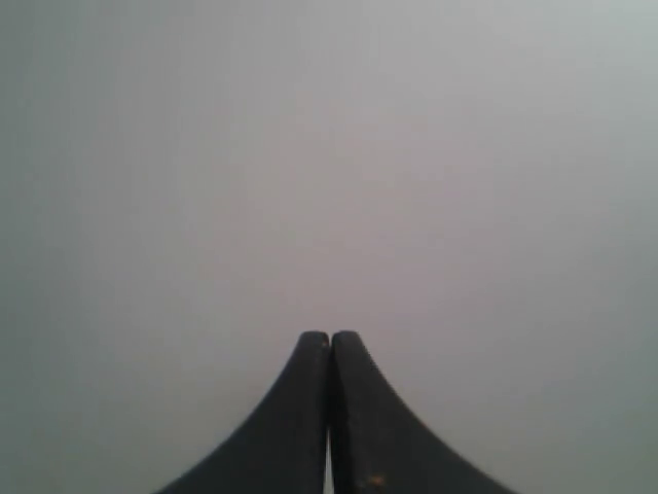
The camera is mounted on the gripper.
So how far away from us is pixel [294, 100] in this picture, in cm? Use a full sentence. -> Measured from the camera, pixel [294, 100] is 33 cm away.
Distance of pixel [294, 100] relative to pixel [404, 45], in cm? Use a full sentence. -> A straight line from pixel [404, 45] to pixel [294, 100] would be 8 cm long.
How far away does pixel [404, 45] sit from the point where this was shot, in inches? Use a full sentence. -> Pixel [404, 45] lies at roughly 13 in from the camera.
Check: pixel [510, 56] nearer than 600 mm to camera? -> yes
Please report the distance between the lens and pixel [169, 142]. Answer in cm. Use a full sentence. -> The z-distance from the camera to pixel [169, 142] is 33 cm.
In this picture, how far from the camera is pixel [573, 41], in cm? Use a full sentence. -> The range from the camera to pixel [573, 41] is 34 cm.
